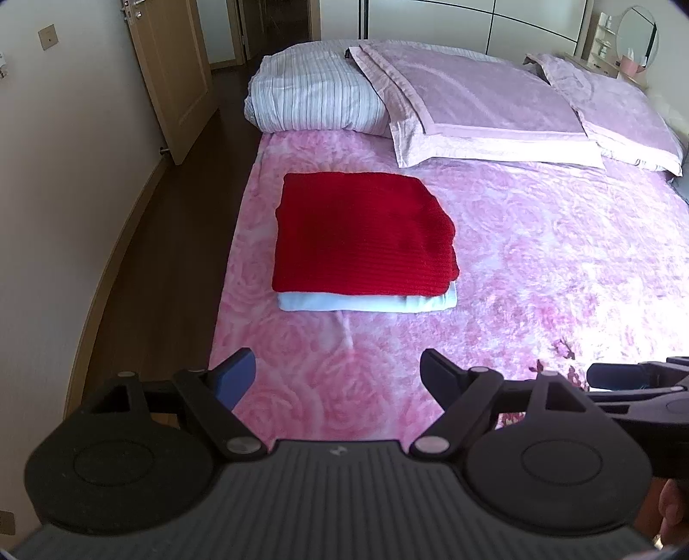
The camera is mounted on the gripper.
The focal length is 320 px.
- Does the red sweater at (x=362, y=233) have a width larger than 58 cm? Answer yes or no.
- No
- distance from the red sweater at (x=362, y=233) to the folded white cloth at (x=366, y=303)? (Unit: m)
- 0.101 m
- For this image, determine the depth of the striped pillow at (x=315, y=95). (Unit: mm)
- 679 mm
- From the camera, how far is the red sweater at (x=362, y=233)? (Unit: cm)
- 44.5 cm
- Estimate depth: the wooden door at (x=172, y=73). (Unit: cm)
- 131.4 cm
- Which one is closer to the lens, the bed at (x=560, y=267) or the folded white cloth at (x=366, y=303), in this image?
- The folded white cloth
